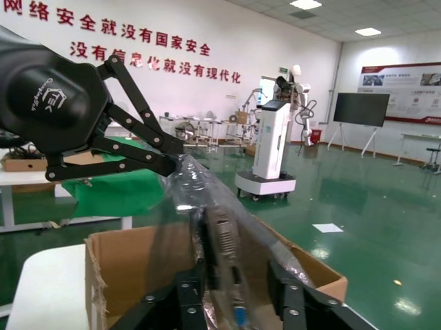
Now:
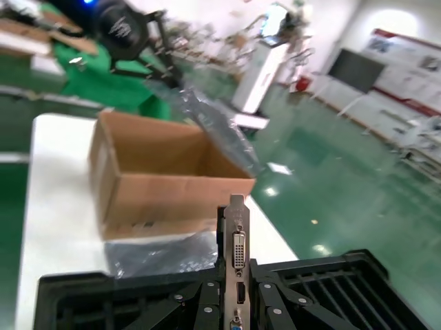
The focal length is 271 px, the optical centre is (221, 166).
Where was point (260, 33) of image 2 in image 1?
[259, 104]
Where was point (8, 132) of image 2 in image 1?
hidden
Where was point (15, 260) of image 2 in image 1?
out of view
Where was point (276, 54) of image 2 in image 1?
[282, 115]
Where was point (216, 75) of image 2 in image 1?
[229, 152]
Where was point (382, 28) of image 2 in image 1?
[368, 66]
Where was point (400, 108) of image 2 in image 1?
[422, 128]
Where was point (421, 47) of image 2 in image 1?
[414, 69]
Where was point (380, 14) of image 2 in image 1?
[362, 55]
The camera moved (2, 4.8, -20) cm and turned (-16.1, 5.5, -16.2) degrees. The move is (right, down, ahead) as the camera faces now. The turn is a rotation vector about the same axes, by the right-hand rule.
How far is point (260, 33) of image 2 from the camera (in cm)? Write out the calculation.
In image 1: (259, 104)
Lens distortion: small
With the camera's turn undone = (259, 104) rotated by (16.1, -5.5, 16.2) degrees = (264, 30)
Parallax in x = 264 - 260 = 4 px, too small to triangulate
Estimated depth ~ 588.0 cm
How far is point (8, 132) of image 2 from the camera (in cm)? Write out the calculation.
In image 1: hidden, so can't triangulate
Estimated depth ~ 183.2 cm
